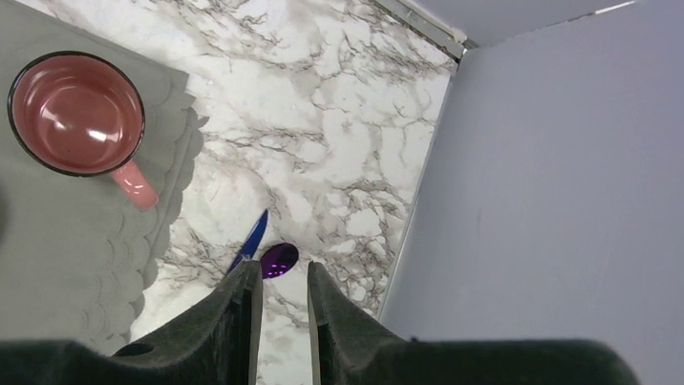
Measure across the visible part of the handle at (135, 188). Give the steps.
True span ≈ 3.9 cm
Edge pixels: (121, 167), (149, 207)
Apparent span = √((149 - 121)² + (207 - 167)²) = 49 px
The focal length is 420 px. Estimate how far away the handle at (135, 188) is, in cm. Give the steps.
Depth = focal length · true span / apparent span = 420 · 3.9 / 49 = 33.4 cm
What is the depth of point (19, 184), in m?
0.374
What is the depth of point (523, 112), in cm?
54.3
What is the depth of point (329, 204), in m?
0.538
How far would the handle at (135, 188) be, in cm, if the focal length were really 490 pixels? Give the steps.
Depth = focal length · true span / apparent span = 490 · 3.9 / 49 = 39.0 cm
